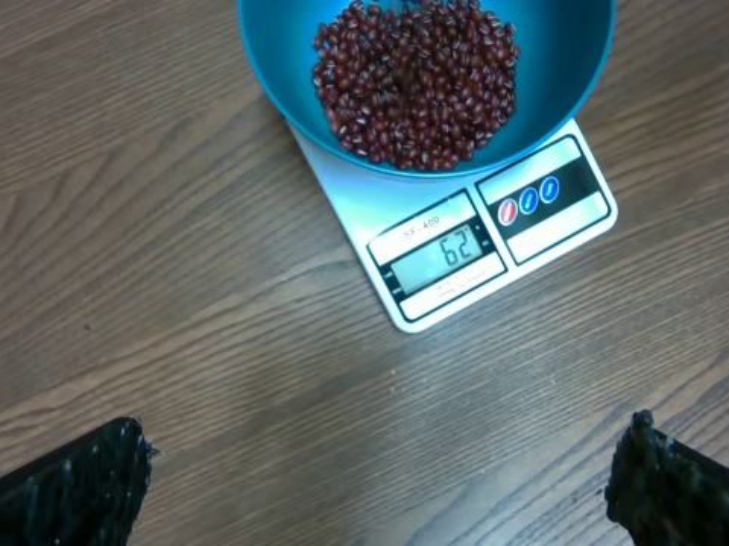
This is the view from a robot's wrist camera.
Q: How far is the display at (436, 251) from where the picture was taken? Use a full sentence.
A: In this image, the depth of the display at (436, 251) is roughly 289 millimeters.
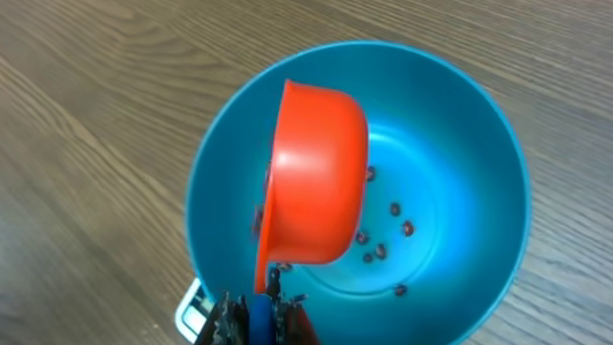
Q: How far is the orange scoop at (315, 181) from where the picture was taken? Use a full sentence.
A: In this image, the depth of the orange scoop at (315, 181) is roughly 123 millimeters.
